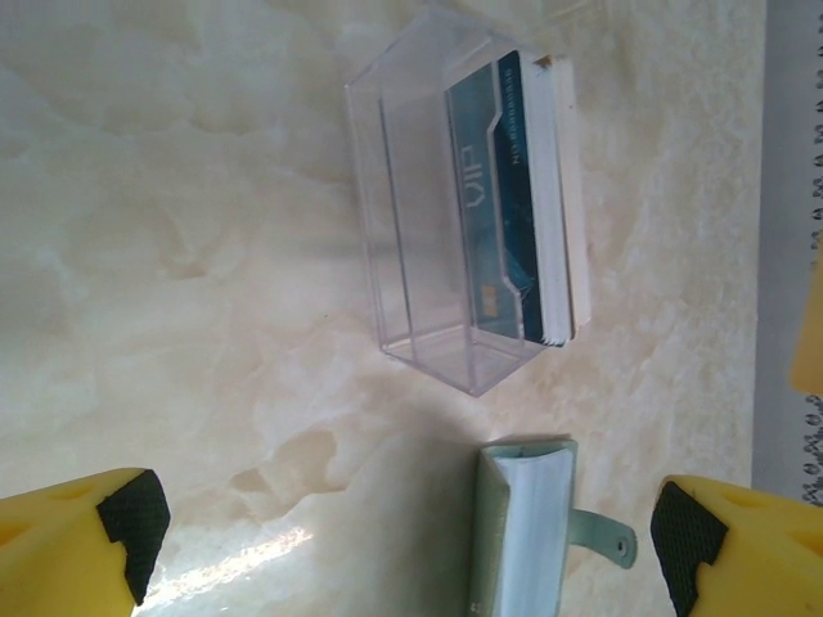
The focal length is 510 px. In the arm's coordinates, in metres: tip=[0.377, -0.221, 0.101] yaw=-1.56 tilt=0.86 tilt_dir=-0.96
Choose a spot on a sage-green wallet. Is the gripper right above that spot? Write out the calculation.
Sage-green wallet: pixel (527, 519)
Where the gripper would land: (213, 420)
Gap right in the picture ≈ 0.155 m
Gap up in the picture ≈ -0.071 m
Picture right, in the arm's axes = (cos(yaw), sin(yaw)) = (cos(-1.56), sin(-1.56)) = (0.011, -1.000)
Picture up, in the arm's axes = (-sin(yaw), cos(yaw)) = (1.000, 0.011)
Move = gap right · picture right + gap up · picture up = 0.155 · (0.011, -1.000) + (-0.071) · (1.000, 0.011) = (-0.069, -0.156) m
New position = tip + move = (0.377, -0.221) + (-0.069, -0.156) = (0.308, -0.377) m
Distance to move = √((-0.069)² + (-0.156)²) = 0.171 m
Lined up (within 0.02 m)? 0.171 ≥ 0.02, so no
